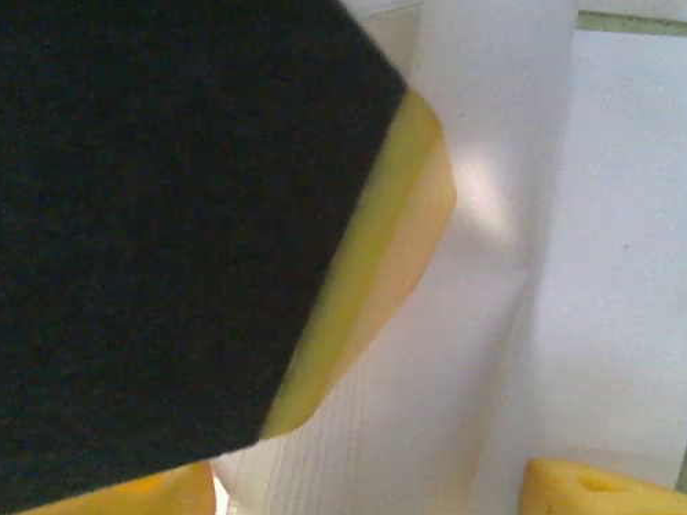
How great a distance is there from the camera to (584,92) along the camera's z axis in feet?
0.333

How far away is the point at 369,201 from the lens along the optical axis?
0.045 metres

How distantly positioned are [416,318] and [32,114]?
0.231ft

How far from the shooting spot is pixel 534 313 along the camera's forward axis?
97 mm

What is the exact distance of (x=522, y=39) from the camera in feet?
0.355

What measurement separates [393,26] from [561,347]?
75mm

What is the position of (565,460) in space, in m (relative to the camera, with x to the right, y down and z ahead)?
(0.036, 0.033, 0.085)

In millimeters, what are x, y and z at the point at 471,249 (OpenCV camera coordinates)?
(23, -1, 96)

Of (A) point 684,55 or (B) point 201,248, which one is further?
(A) point 684,55

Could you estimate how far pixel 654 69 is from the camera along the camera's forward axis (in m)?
0.098

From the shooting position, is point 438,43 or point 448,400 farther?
point 438,43

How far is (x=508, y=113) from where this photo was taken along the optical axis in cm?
10.5

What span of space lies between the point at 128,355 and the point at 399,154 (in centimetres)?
2.6

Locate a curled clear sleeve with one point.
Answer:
[479, 288]

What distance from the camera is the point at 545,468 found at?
0.266ft

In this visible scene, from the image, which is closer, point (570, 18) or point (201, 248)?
point (201, 248)

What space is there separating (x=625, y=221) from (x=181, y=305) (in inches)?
3.27

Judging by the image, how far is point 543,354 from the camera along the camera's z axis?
96 millimetres
